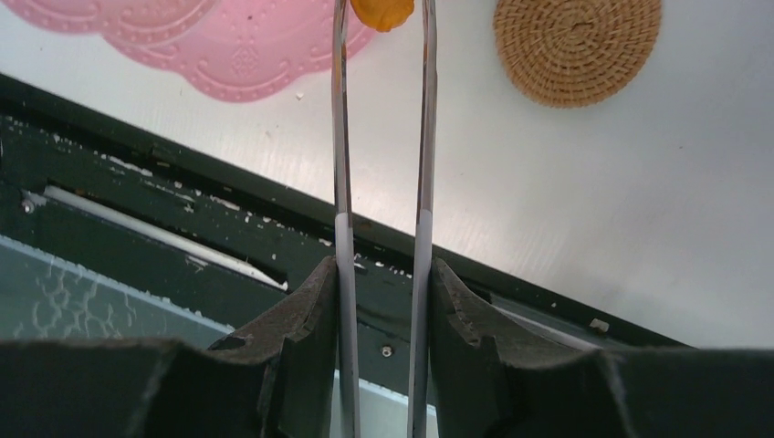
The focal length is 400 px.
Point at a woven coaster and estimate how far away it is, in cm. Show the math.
Pixel: (577, 41)
Opposite edges: (498, 53), (650, 53)
Apparent size = 650 - 498 = 152 px
True size ≈ 9.4 cm
Distance = focal length * true size / apparent size = 400 * 9.4 / 152 = 24.7 cm
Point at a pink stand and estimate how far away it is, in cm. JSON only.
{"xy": [245, 41], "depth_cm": 27.7}
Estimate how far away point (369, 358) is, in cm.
35.0
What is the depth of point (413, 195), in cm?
30.3
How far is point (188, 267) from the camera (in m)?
0.350
